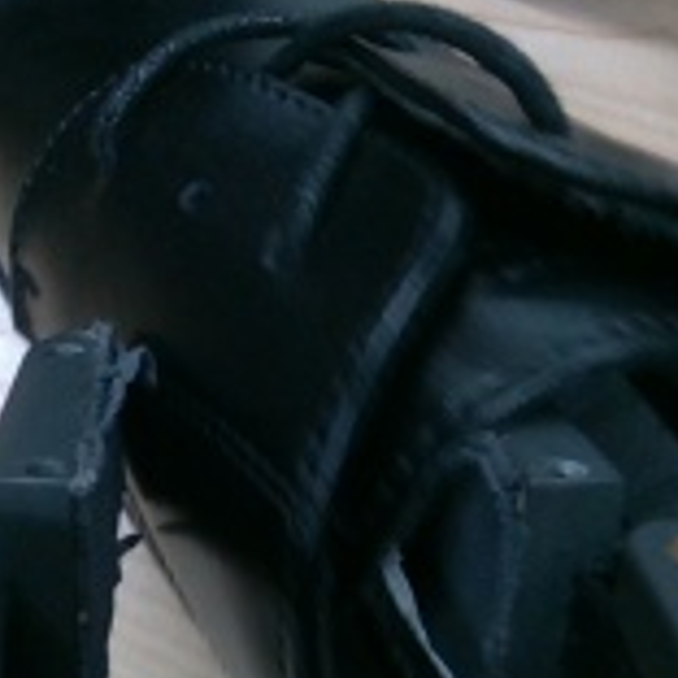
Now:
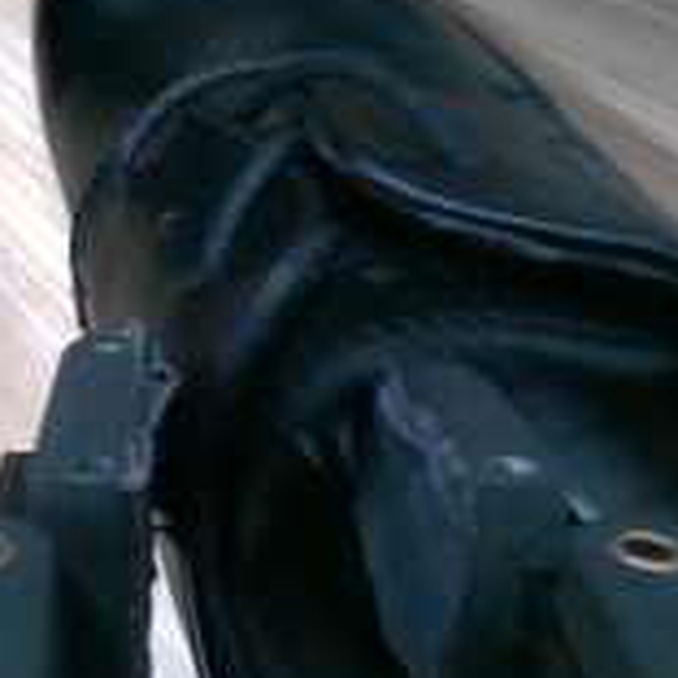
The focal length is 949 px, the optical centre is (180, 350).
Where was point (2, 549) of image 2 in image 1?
on the gripper
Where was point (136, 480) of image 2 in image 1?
on the gripper
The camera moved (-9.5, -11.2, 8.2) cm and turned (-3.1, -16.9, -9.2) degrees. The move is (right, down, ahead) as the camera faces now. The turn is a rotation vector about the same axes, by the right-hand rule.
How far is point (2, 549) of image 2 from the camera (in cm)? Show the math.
Same point in image 1: it moves with the camera, so can't triangulate
Depth by eye ≈ 7.1 cm
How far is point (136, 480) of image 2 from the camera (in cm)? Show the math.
Same point in image 1: it moves with the camera, so can't triangulate
Depth by eye ≈ 7.8 cm
